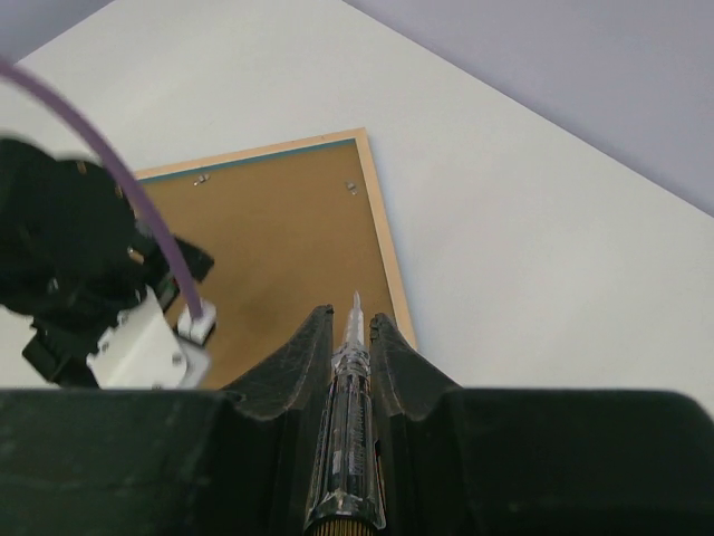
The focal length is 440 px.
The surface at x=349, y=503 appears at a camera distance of 3 inches.
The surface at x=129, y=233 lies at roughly 9 inches from the camera.
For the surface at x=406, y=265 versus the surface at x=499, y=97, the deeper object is the surface at x=499, y=97.
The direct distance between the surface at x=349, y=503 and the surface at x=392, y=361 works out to 1 inch.
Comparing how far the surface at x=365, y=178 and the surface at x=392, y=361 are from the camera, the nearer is the surface at x=392, y=361.
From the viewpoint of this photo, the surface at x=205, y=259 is 12 inches away.
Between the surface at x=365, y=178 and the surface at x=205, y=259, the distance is 11 inches.
